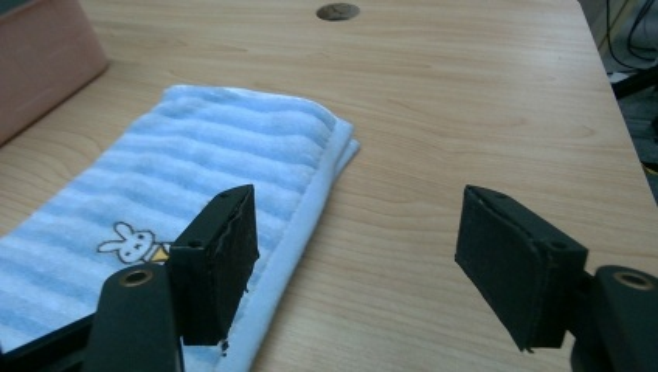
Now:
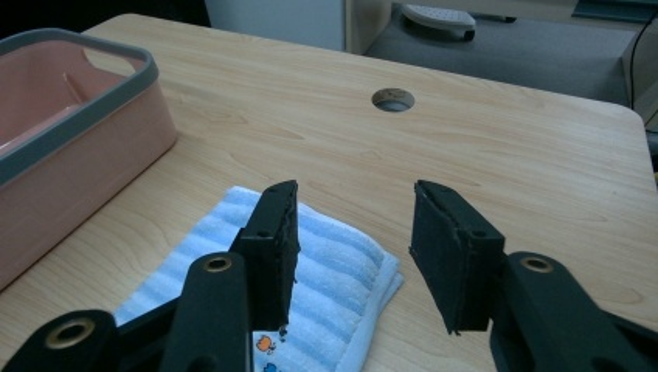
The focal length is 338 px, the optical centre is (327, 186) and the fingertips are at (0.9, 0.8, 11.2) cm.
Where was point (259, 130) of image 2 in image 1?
[200, 49]
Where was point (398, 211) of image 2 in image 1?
[349, 95]
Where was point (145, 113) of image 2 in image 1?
[62, 22]
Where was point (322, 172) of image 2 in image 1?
[268, 74]
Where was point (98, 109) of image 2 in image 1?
out of view
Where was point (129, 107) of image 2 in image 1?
[39, 9]
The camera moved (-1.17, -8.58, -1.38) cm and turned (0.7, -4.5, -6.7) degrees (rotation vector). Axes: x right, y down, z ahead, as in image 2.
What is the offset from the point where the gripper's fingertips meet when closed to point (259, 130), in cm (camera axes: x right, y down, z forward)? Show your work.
Same point in image 1: (200, 49)
Lens distortion: small
With the camera's turn undone = (200, 49) rotated by (-0.7, 4.5, 6.7) degrees = (246, 45)
Parallax in y = 45 - 130 = -85 px
Pixels from centre = 45 - 186 = -141 px
Depth = (focal length × move down - pixels from centre × move ahead) / parallax = (338 × (-8.58) - (-141) × (-1.38)) / (-85) = (-2900.04 - 194.58) / (-85) = -3094.62 / (-85) = 36.4 cm
Right of the camera = (x - centre x) × depth / focal length = (259 - 327) × 36.4 / 338 = -7.3 cm
Down from the camera = (y - centre y) × depth / focal length = (130 - 186) × 36.4 / 338 = -6.0 cm
Offset = (right, down, depth) - fingertips = (-7.3, -6.0, 36.4) - (0.9, 0.8, 11.2) = (-8.2, -6.8, 25.2) cm
Would closing now pinch that exact spot? no
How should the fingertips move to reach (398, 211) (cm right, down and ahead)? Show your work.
Same point in image 1: (349, 95)
Lens distortion: small
With the camera's turn undone = (349, 95) rotated by (-0.7, 4.5, 6.7) degrees = (386, 103)
Parallax in y = 103 - 211 = -108 px
Pixels from centre = 103 - 186 = -83 px
Depth = (focal length × move down - pixels from centre × move ahead) / parallax = (338 × (-8.58) - (-83) × (-1.38)) / (-108) = (-2900.04 - 114.54) / (-108) = -3014.58 / (-108) = 27.9 cm
Right of the camera = (x - centre x) × depth / focal length = (398 - 327) × 27.9 / 338 = 5.9 cm
Down from the camera = (y - centre y) × depth / focal length = (211 - 186) × 27.9 / 338 = 2.1 cm
Offset = (right, down, depth) - fingertips = (5.9, 2.1, 27.9) - (0.9, 0.8, 11.2) = (5.0, 1.3, 16.7) cm
Would closing now pinch that exact spot? no
